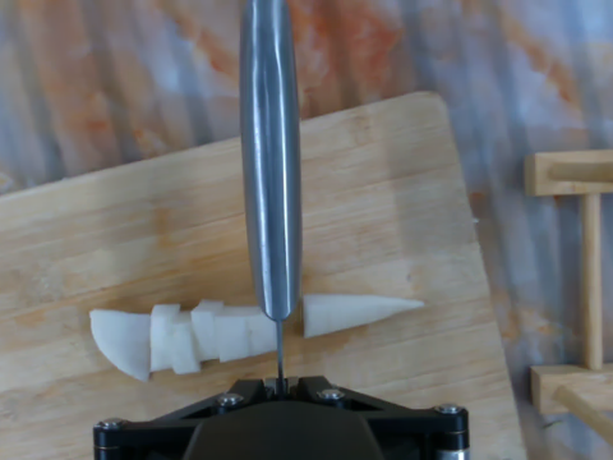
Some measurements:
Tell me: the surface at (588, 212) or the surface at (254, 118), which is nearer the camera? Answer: The surface at (254, 118)
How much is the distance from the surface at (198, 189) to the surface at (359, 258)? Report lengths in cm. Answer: About 8.9 cm
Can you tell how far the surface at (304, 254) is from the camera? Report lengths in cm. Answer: About 29.4 cm
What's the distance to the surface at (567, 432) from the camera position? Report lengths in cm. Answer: About 32.0 cm
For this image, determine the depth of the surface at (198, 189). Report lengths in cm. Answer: About 29.2 cm
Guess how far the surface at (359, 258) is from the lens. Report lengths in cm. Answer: About 29.5 cm
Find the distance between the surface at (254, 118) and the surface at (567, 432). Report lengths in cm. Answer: About 26.4 cm
